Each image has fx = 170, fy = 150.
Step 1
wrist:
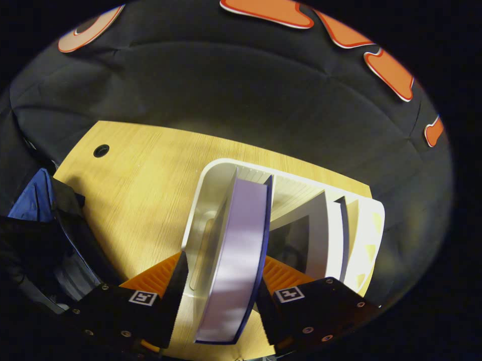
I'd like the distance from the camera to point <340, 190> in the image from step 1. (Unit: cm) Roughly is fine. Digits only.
24
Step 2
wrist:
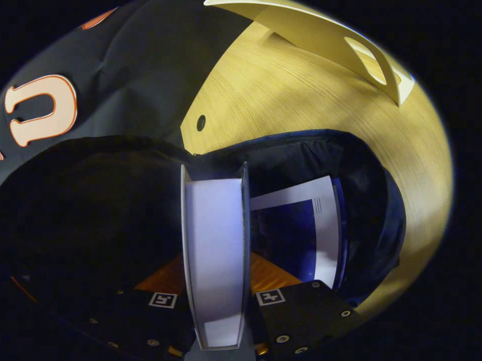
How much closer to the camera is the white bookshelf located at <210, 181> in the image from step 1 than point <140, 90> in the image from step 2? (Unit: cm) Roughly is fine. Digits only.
11
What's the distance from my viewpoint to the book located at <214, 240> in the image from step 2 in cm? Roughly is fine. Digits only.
9
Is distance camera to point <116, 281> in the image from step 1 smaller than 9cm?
No
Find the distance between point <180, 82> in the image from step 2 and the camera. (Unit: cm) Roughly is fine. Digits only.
39
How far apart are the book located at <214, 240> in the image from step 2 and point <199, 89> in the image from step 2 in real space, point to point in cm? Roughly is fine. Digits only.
54
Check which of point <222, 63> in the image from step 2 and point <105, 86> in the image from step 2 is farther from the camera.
point <222, 63> in the image from step 2
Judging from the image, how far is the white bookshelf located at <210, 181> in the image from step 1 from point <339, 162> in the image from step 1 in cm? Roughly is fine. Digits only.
43
